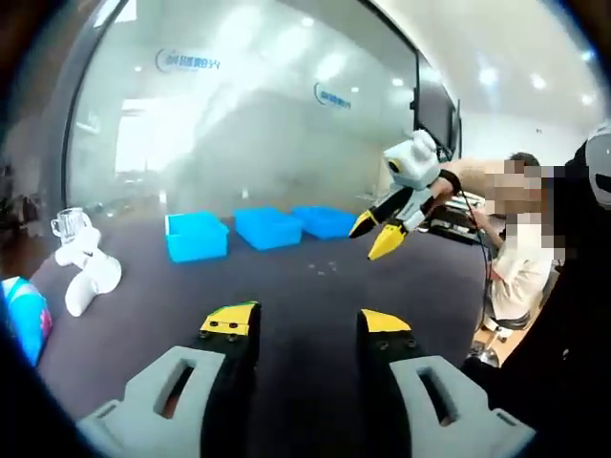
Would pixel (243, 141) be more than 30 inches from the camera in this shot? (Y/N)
N

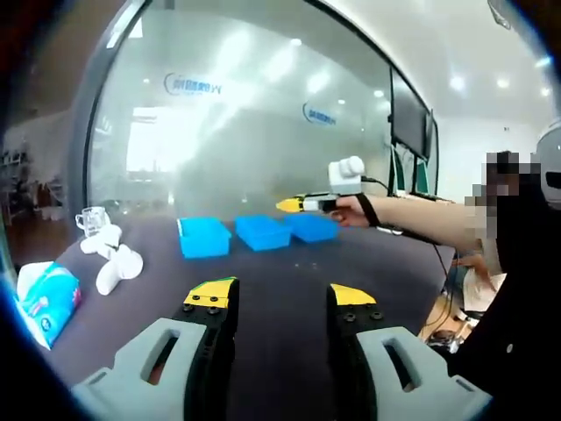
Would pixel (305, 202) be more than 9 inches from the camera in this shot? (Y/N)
Y

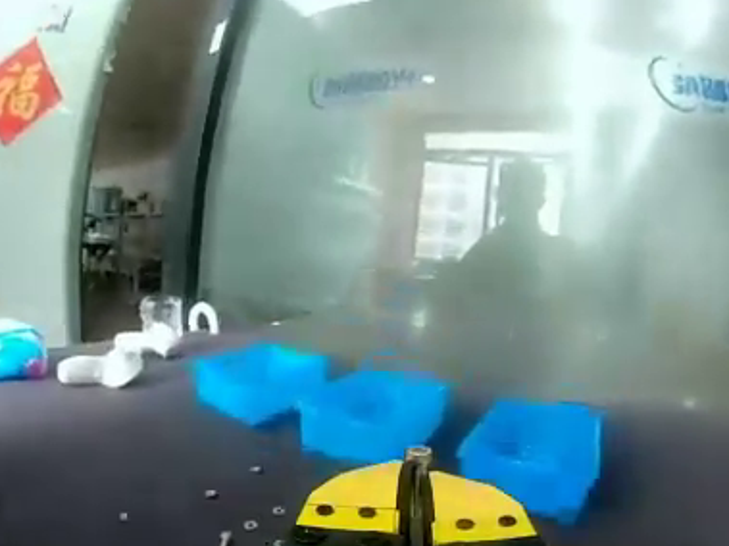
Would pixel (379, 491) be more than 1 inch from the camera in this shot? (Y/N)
Y

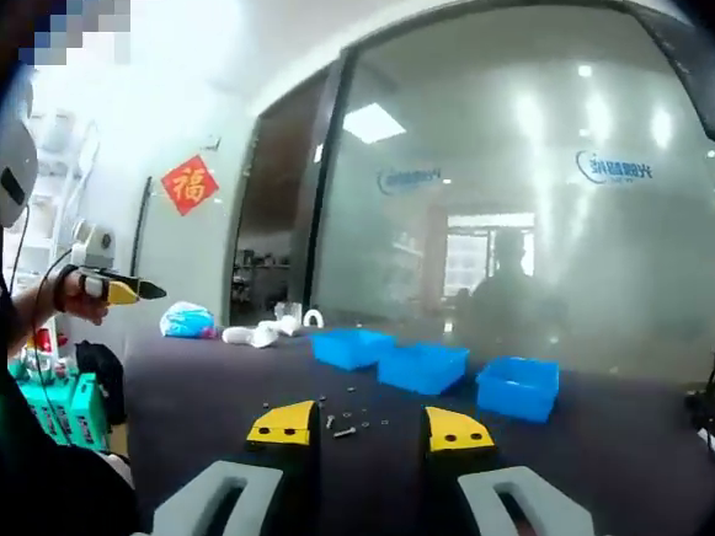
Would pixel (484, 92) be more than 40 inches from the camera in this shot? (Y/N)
N

